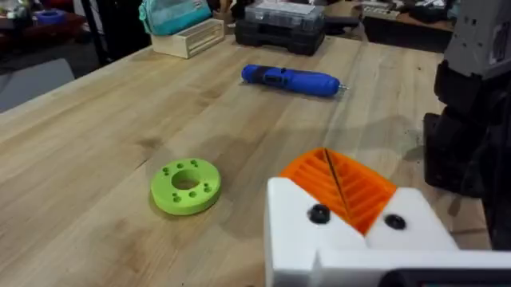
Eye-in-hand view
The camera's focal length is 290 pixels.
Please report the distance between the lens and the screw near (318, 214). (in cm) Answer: about 13.8 centimetres
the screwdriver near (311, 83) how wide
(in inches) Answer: about 1.6 inches
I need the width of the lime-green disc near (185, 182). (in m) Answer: about 0.085 metres
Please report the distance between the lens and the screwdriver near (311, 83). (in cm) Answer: about 58.3 centimetres
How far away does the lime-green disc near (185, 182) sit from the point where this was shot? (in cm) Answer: about 39.0 centimetres
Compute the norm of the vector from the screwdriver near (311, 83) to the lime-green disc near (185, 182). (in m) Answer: about 0.334 metres
